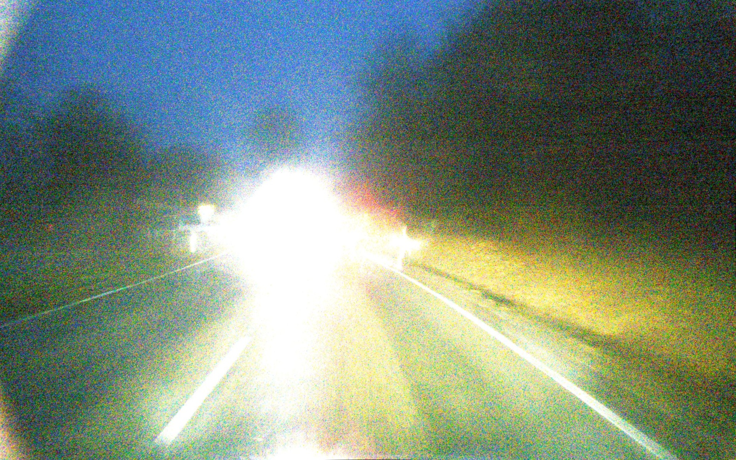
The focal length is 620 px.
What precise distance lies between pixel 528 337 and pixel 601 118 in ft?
35.6

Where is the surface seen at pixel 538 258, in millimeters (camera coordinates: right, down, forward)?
(4246, 800, 15956)

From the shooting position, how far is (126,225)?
6911 centimetres

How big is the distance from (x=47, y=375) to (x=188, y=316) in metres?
4.10

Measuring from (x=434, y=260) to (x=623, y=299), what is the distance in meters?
15.1

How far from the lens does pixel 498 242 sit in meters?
20.9

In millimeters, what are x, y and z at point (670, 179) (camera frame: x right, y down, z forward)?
(6471, -973, 13531)

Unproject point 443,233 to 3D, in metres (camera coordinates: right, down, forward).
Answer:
(3.37, 0.33, 29.93)

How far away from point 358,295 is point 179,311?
164 inches

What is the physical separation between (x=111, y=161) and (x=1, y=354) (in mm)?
24815

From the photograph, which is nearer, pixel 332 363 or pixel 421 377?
pixel 421 377

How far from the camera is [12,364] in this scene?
6.55m

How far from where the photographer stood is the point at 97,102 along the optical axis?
33951 mm

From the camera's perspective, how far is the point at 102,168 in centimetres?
3033

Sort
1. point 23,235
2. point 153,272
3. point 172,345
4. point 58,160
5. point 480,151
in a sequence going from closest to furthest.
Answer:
1. point 172,345
2. point 153,272
3. point 480,151
4. point 58,160
5. point 23,235

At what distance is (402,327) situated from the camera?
9565 millimetres

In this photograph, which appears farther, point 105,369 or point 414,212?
point 414,212

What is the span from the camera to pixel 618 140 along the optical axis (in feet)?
57.9

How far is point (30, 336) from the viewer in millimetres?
8327

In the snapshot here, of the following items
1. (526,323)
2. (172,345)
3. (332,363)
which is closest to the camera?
(332,363)

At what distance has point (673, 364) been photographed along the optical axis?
6.82 metres

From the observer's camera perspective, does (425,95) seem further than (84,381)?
Yes

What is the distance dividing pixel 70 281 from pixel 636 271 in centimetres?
1234
